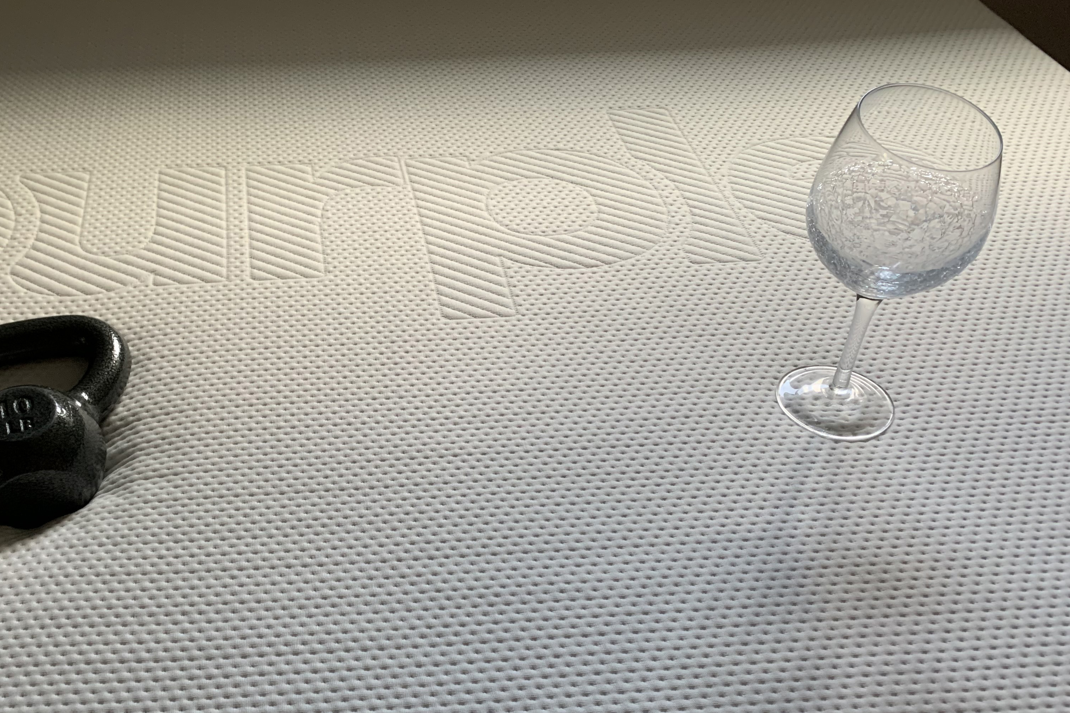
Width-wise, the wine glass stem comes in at 0.009 m.
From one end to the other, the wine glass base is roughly 0.072 m.
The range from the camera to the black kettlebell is 0.814 m.
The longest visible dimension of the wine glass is 0.209 m.
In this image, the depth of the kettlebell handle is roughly 0.913 m.
